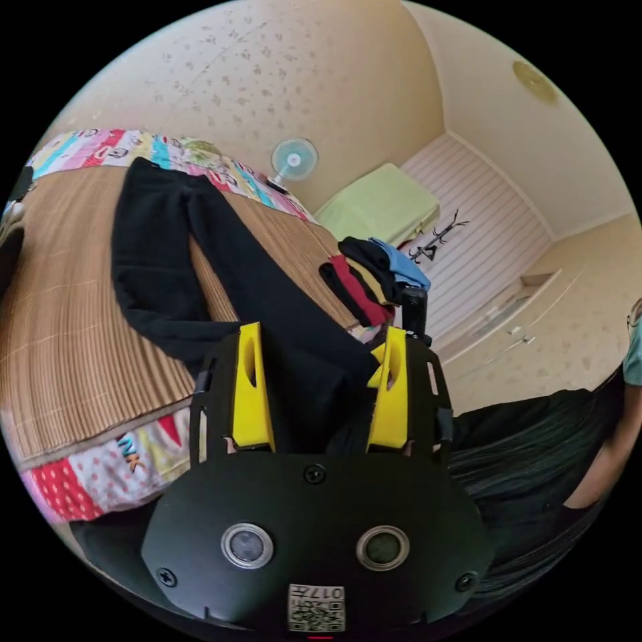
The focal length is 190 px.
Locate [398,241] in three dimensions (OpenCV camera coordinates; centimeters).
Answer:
(95.9, -114.0, 221.1)

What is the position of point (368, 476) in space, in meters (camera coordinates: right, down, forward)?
(0.013, 0.044, 0.046)

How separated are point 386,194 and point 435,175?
107.3cm

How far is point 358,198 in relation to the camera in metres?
2.22

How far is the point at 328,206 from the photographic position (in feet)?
7.80

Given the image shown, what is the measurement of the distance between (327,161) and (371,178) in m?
0.81

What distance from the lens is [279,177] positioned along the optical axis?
133.2 cm

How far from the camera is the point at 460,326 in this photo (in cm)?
253.7

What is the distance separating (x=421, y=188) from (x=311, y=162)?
1663mm

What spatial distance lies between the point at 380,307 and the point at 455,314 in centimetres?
250.6

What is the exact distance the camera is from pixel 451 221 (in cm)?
214.1

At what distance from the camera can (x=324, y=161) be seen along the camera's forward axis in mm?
1648

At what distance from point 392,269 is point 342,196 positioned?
228.5 centimetres

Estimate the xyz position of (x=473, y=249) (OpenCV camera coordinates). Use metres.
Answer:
(2.166, -1.153, 2.127)

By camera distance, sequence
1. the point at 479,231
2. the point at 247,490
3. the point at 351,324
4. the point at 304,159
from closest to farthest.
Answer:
the point at 247,490, the point at 351,324, the point at 304,159, the point at 479,231

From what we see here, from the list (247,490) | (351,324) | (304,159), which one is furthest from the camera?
(304,159)

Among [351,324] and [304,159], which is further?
[304,159]

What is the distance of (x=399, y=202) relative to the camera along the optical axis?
6.710 feet

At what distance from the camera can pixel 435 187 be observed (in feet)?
6.93

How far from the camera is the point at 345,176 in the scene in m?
2.03

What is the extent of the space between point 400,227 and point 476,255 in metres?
1.30

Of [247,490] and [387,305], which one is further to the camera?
[387,305]

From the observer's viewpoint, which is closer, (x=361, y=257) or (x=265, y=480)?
(x=265, y=480)
